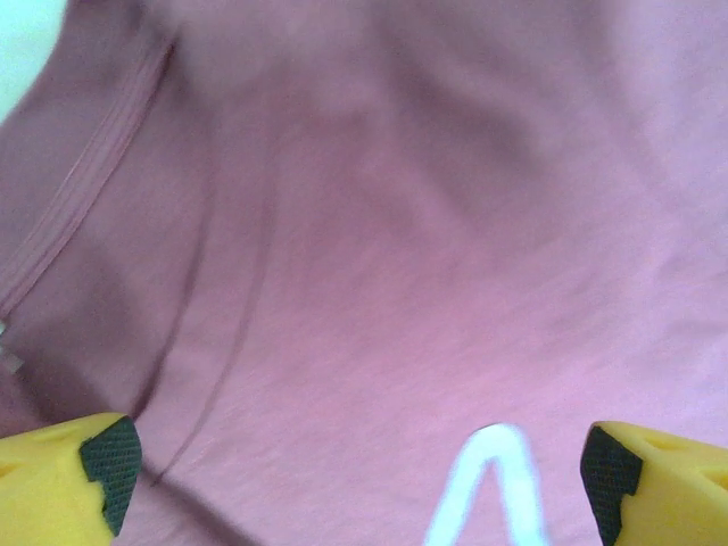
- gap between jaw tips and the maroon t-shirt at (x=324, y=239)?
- 2.2 in.
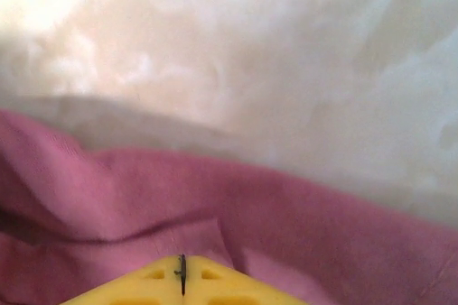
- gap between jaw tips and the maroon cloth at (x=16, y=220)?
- 2.6 in.
